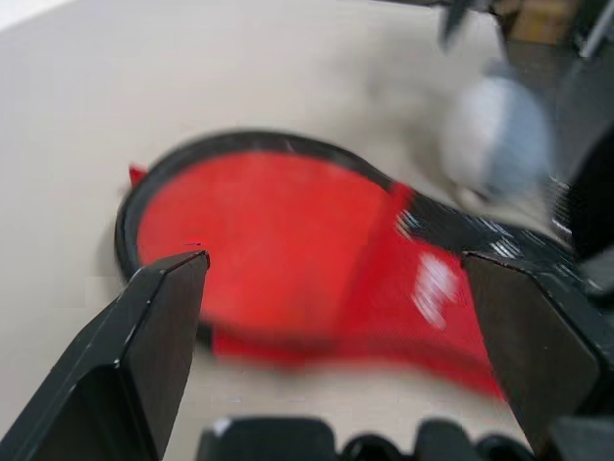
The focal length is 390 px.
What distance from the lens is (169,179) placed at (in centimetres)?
23.7

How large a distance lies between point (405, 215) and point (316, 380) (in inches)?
4.42

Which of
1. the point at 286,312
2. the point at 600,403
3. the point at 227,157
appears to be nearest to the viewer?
the point at 600,403

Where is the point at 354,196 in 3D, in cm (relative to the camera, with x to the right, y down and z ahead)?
(3.0, -2.2, 24.7)

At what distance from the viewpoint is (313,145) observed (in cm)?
26.4

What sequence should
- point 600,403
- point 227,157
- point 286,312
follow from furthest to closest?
1. point 227,157
2. point 286,312
3. point 600,403

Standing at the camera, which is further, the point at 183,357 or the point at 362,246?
the point at 362,246

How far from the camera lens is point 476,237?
9.00 inches

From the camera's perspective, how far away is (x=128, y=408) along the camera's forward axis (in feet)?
0.199

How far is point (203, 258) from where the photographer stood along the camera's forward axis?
0.102 meters

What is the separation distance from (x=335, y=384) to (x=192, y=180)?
0.146 m

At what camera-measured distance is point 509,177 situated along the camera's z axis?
0.798 feet

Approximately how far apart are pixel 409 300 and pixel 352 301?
2.7 cm

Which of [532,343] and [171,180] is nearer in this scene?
[532,343]

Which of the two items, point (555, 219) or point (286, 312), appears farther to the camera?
point (555, 219)

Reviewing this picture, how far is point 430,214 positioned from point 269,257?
0.339ft

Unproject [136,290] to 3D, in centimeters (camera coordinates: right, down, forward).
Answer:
(-3.1, 1.1, 7.1)

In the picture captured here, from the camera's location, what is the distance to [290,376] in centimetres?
17.7

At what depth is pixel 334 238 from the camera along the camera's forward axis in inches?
8.88

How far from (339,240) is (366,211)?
2.9 cm

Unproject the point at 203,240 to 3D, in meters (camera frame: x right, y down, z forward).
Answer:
(-0.057, 0.006, 0.213)

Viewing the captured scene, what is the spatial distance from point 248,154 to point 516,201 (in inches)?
7.42

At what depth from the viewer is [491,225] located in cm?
23.6
